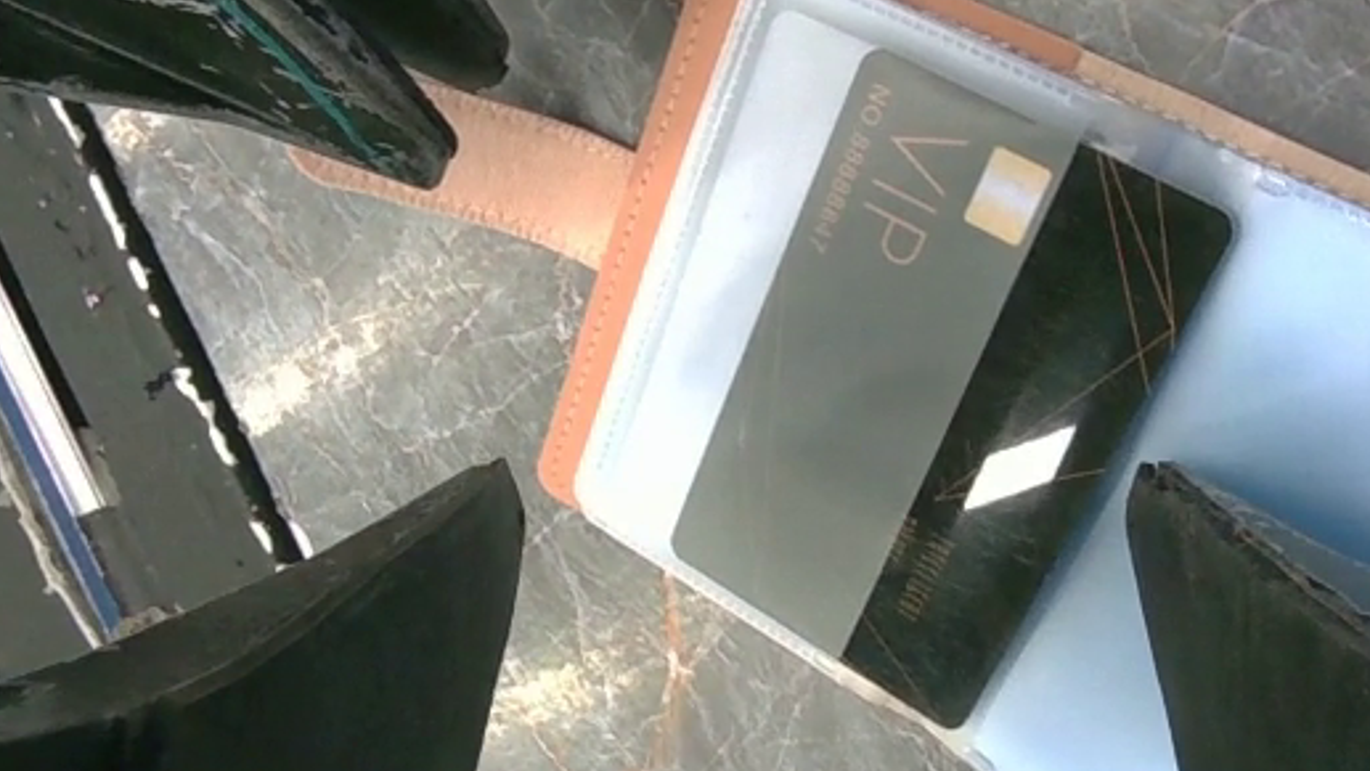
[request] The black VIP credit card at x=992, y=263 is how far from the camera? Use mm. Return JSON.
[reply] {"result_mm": 155}
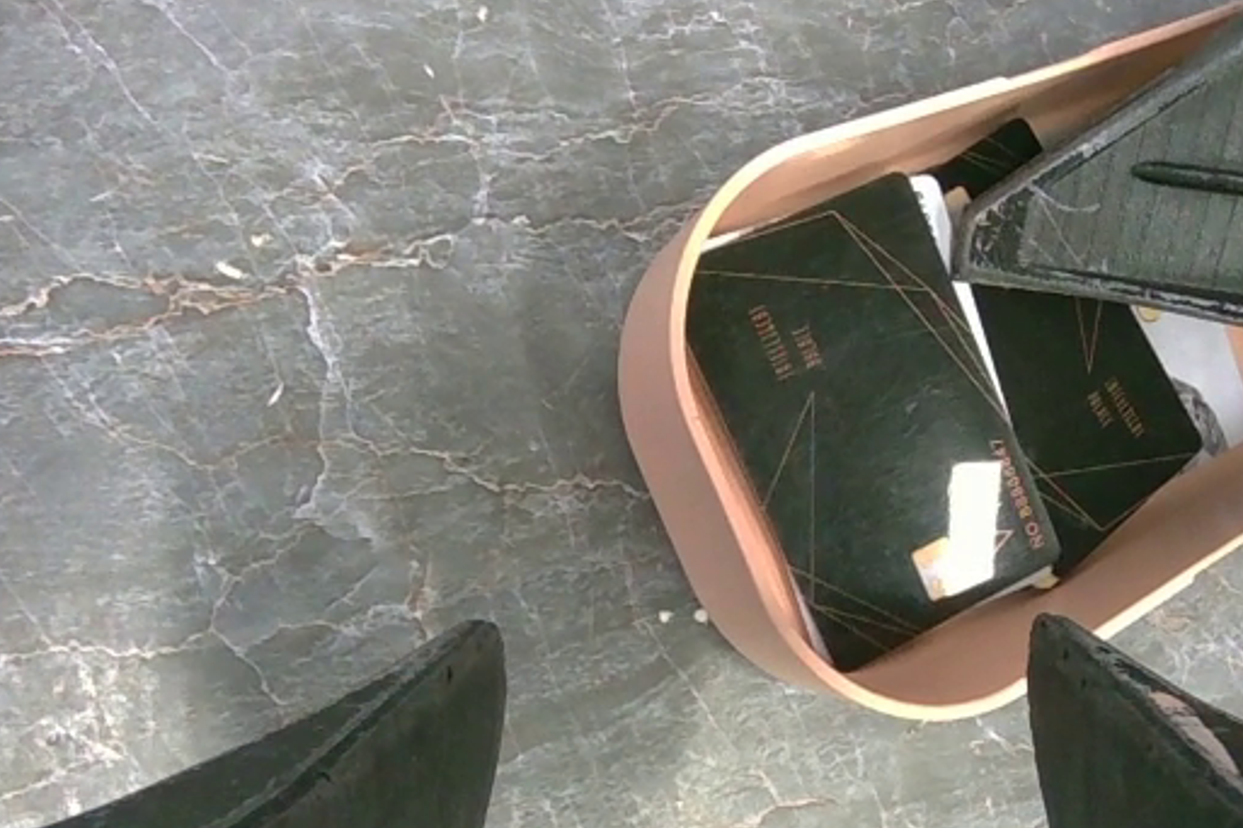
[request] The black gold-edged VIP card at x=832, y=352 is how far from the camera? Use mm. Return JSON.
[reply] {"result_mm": 203}
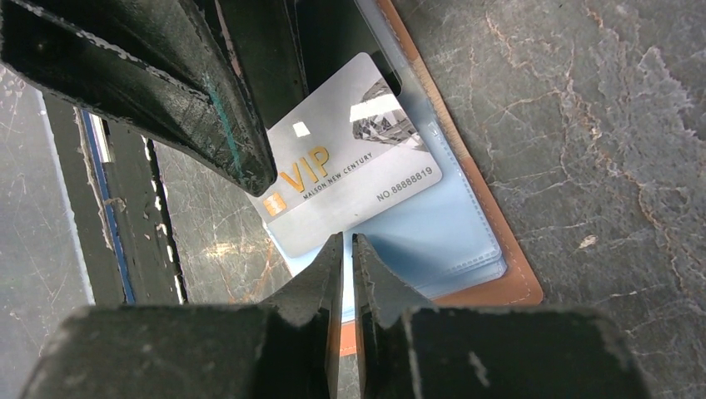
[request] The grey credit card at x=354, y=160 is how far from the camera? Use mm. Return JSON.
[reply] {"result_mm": 141}
